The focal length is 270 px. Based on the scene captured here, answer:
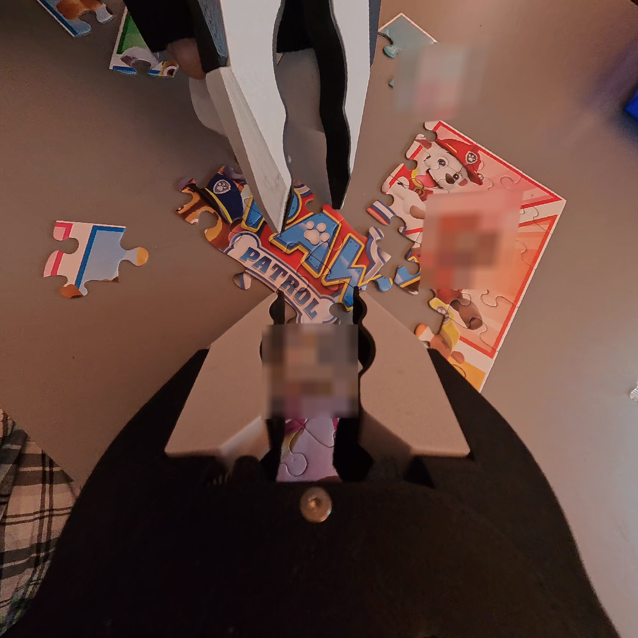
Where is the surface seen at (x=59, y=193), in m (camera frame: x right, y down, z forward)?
(-0.148, -0.072, 0.153)

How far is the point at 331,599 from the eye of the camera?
0.039 meters

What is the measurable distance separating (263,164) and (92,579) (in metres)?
0.128

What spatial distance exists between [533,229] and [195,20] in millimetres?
218

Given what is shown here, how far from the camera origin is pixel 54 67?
17.0 centimetres

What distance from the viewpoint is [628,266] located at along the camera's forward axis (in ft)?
0.623

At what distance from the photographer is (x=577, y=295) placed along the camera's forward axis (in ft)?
0.591

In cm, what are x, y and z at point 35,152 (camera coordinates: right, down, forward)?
(-16.6, -9.8, 15.6)

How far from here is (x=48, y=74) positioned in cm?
16.8

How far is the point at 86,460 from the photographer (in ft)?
0.418

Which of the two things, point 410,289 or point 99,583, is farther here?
point 410,289

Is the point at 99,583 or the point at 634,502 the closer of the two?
the point at 99,583

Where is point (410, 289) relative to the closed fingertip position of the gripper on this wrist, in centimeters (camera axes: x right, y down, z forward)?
(5.7, -0.4, 1.5)

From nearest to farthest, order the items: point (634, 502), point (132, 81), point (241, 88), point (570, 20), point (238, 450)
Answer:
point (238, 450), point (241, 88), point (634, 502), point (132, 81), point (570, 20)

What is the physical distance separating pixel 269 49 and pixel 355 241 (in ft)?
0.319

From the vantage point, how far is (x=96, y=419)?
13.2 cm

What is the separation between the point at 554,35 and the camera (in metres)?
0.235

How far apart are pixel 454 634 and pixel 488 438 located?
1.55 inches

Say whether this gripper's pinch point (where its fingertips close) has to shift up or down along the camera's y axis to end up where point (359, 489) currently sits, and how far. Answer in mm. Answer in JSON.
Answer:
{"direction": "down", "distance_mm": 48}

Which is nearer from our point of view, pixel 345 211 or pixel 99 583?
pixel 99 583

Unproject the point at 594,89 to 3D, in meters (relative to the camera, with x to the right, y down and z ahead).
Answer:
(0.232, -0.194, 0.226)

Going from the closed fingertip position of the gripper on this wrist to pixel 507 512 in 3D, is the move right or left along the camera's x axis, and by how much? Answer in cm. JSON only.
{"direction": "right", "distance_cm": 3.6}

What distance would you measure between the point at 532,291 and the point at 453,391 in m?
0.148

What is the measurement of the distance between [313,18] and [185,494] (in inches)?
6.82

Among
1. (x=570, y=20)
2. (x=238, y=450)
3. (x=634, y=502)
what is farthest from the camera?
(x=570, y=20)

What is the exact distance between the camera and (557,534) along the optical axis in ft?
0.161

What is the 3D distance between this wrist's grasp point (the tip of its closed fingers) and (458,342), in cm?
9.0
